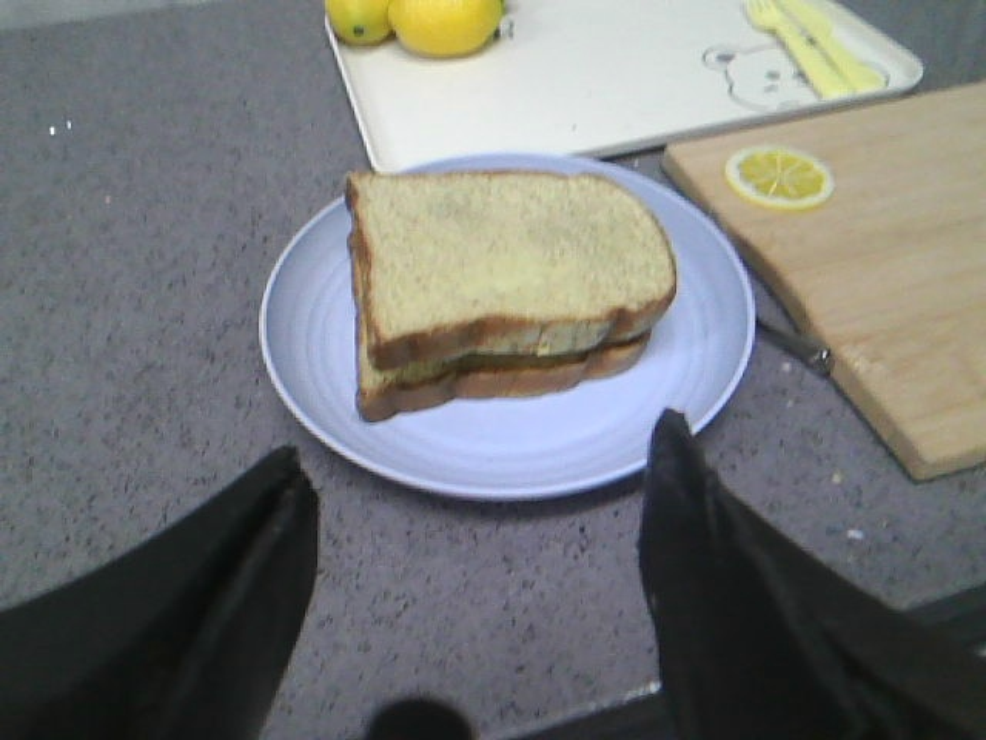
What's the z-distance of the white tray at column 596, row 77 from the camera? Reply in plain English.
About 535 millimeters from the camera.

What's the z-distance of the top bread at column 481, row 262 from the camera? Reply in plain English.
About 325 millimeters from the camera.

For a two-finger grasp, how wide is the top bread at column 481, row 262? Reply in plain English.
Approximately 142 millimeters.

